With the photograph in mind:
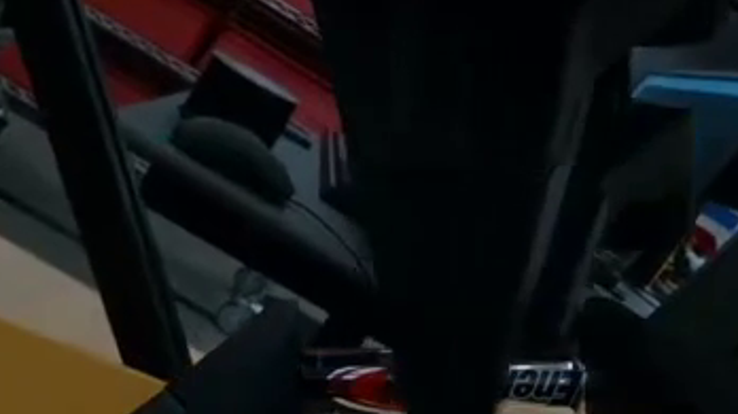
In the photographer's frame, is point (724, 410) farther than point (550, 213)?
No

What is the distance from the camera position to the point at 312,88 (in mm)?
2236

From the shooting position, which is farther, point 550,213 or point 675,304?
point 675,304

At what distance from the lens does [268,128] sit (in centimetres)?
72.6

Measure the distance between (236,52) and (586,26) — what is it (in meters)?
2.207

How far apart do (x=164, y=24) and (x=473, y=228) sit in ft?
7.389

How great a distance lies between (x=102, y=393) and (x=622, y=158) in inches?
8.21

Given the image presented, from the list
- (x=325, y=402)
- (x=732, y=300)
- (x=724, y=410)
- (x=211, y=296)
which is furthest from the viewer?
(x=211, y=296)

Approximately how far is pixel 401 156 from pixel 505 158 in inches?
0.59

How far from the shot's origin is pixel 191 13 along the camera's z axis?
7.121ft

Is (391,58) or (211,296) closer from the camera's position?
(391,58)

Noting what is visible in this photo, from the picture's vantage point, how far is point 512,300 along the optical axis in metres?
0.093

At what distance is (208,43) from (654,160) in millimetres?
2200

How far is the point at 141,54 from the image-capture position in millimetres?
2159

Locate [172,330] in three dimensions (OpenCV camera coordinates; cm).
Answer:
(-7.8, 4.9, 27.2)

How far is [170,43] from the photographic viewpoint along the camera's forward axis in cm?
217.9

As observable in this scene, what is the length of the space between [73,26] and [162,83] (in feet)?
6.709

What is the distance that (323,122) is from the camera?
87.91 inches

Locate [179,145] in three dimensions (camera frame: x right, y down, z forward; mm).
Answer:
(-174, -56, 628)

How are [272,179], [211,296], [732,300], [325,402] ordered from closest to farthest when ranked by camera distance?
[325,402], [732,300], [272,179], [211,296]

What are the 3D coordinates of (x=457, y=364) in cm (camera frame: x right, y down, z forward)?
(1.2, 2.1, 9.4)

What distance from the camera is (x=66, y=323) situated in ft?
1.326

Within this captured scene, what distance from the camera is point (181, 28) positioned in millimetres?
2174
